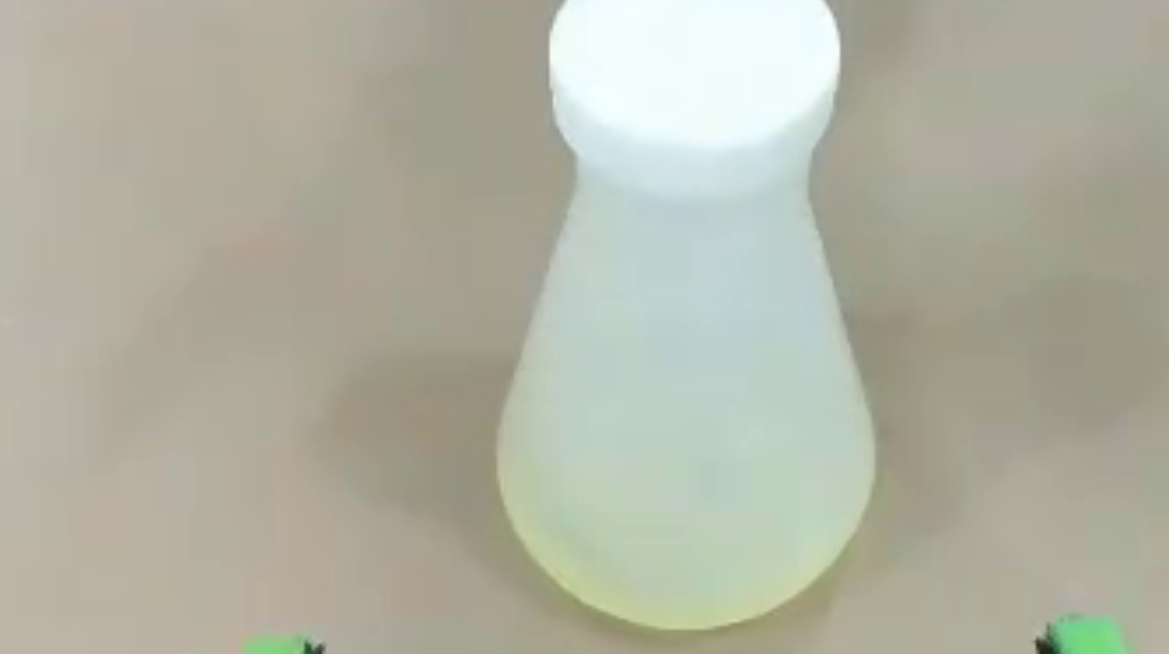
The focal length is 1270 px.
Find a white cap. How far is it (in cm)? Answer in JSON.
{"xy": [698, 57], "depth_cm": 21.7}
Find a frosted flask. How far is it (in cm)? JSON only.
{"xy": [687, 417], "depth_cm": 26.2}
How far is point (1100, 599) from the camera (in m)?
0.34
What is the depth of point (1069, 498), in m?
0.36
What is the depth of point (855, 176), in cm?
42.5
